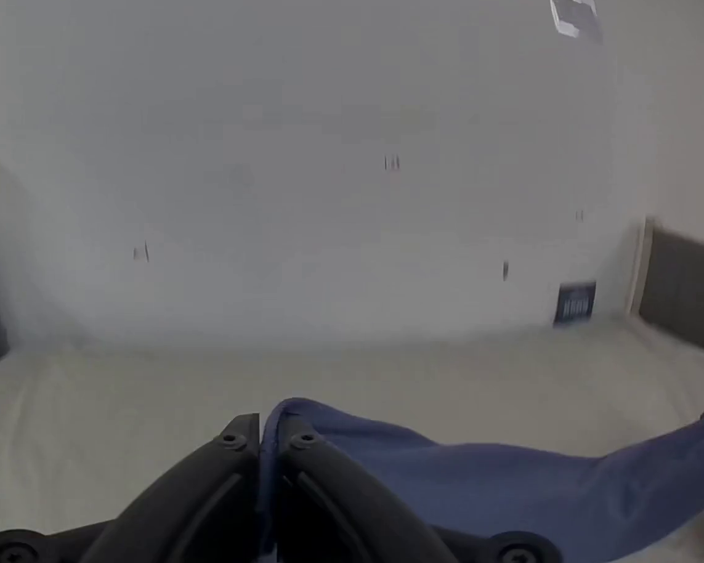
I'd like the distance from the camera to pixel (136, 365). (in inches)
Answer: 28
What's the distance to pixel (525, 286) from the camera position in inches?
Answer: 38
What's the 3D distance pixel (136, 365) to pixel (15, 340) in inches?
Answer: 25
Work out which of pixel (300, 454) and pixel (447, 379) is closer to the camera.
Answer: pixel (300, 454)
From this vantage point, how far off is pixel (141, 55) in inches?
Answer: 25
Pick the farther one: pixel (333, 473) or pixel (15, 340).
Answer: pixel (15, 340)
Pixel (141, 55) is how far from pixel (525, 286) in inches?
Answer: 48
